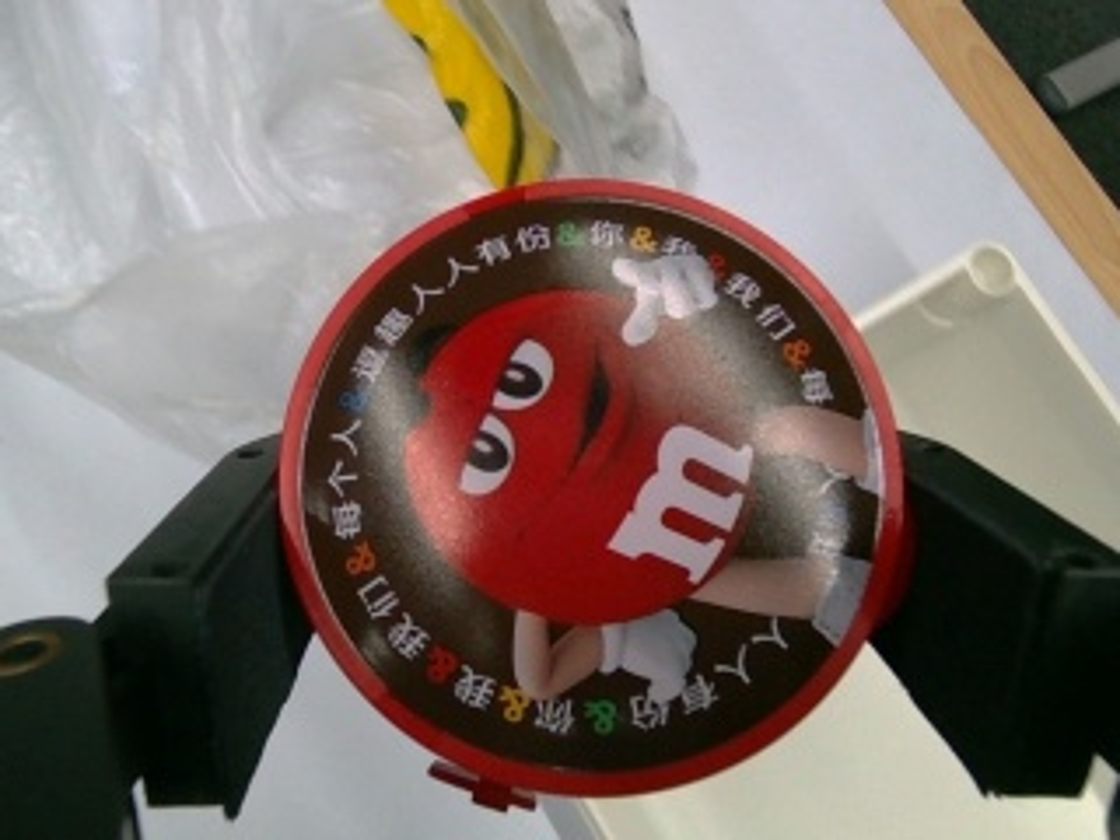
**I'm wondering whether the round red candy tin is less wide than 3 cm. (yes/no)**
No.

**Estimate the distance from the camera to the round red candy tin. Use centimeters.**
7.8

